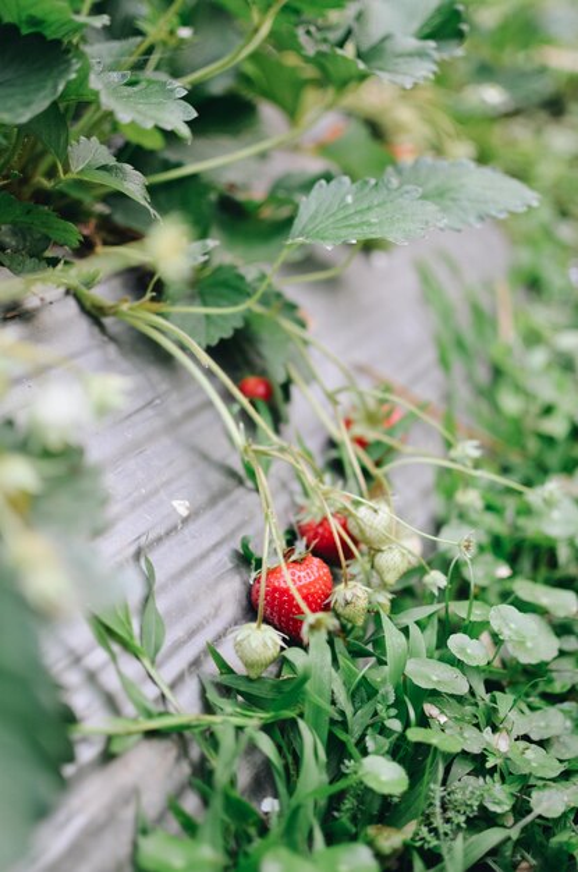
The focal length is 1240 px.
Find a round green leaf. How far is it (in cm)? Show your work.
Position in the image: (524, 634)
Opposite edges: (490, 610), (555, 656)
Size in pixels = sqrt((555 - 490)**2 + (656 - 610)**2) = 80 px
Real size ~ 3.2 cm
Depth = focal length * real size / size in pixels = 1240 * 3.2 / 80 = 49.6 cm
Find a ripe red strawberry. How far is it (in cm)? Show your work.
Position in the image: (284, 598)
Opposite edges: (265, 619), (326, 564)
Size in pixels = sqrt((326 - 265)**2 + (619 - 564)**2) = 82 px
Real size ~ 3.1 cm
Depth = focal length * real size / size in pixels = 1240 * 3.1 / 82 = 46.9 cm
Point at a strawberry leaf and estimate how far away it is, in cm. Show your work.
Position in the image: (364, 212)
Opposite edges: (297, 215), (439, 209)
Size in pixels = sqrt((439 - 297)**2 + (215 - 209)**2) = 142 px
Real size ~ 5.7 cm
Depth = focal length * real size / size in pixels = 1240 * 5.7 / 142 = 49.8 cm
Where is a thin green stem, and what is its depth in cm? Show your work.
Position in the image: (160, 725)
Opposite edges: (71, 730), (262, 719)
Size in pixels = sqrt((262 - 71)**2 + (730 - 719)**2) = 191 px
Real size ~ 6.4 cm
Depth = focal length * real size / size in pixels = 1240 * 6.4 / 191 = 41.5 cm
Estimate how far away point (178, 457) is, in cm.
50.7
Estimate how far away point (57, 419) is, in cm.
34.4
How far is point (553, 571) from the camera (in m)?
0.598
